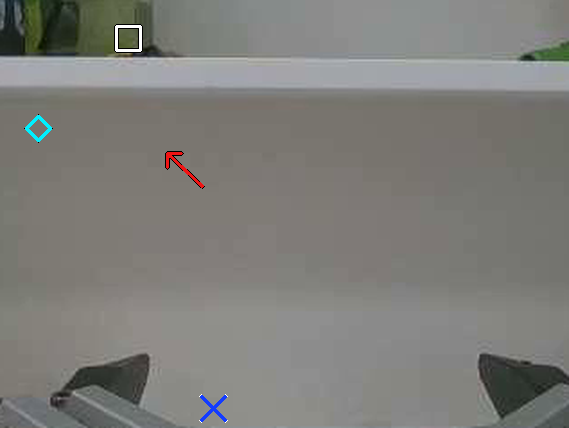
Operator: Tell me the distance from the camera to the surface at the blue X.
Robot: 707 mm
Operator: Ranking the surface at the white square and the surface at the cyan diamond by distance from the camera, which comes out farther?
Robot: the surface at the cyan diamond
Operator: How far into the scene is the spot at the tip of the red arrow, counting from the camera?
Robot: 671 mm
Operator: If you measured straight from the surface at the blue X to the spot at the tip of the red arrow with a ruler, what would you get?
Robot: 257 mm
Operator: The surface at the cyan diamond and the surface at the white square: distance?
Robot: 184 mm
